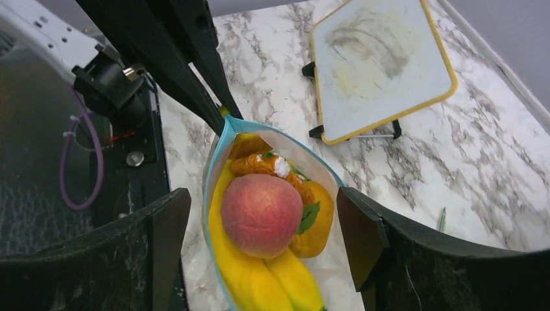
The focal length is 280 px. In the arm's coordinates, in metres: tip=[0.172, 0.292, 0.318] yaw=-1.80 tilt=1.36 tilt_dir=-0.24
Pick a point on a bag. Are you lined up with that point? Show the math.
Bag: pixel (294, 158)
Spot straight below the gripper: (264, 227)
Error right in the picture ~ 0.025 m
Error up in the picture ~ 0.056 m
Picture right, in the arm's axes = (cos(yaw), sin(yaw)) = (cos(-1.80), sin(-1.80)) = (-0.227, -0.974)
Picture up, in the arm's axes = (-sin(yaw), cos(yaw)) = (0.974, -0.227)
Move = error right * picture right + error up * picture up = 0.025 * (-0.227, -0.974) + 0.056 * (0.974, -0.227) = (0.049, -0.037) m
Goal = tip + move = (0.172, 0.292) + (0.049, -0.037) = (0.221, 0.255) m
Length of the move = sqrt(0.049**2 + (-0.037)**2) = 0.061 m
Lined up (within 0.02 m)? 0.061 >= 0.02, so no
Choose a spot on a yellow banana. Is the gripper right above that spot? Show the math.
Yellow banana: pixel (289, 270)
Spot straight below the gripper: (264, 227)
Error right in the picture ~ 0.021 m
Error up in the picture ~ -0.028 m
Picture right, in the arm's axes = (cos(yaw), sin(yaw)) = (cos(-1.80), sin(-1.80)) = (-0.227, -0.974)
Picture up, in the arm's axes = (-sin(yaw), cos(yaw)) = (0.974, -0.227)
Move = error right * picture right + error up * picture up = 0.021 * (-0.227, -0.974) + (-0.028) * (0.974, -0.227) = (-0.032, -0.014) m
Goal = tip + move = (0.172, 0.292) + (-0.032, -0.014) = (0.140, 0.278) m
Length of the move = sqrt((-0.032)**2 + (-0.014)**2) = 0.035 m
Lined up (within 0.02 m)? 0.035 >= 0.02, so no
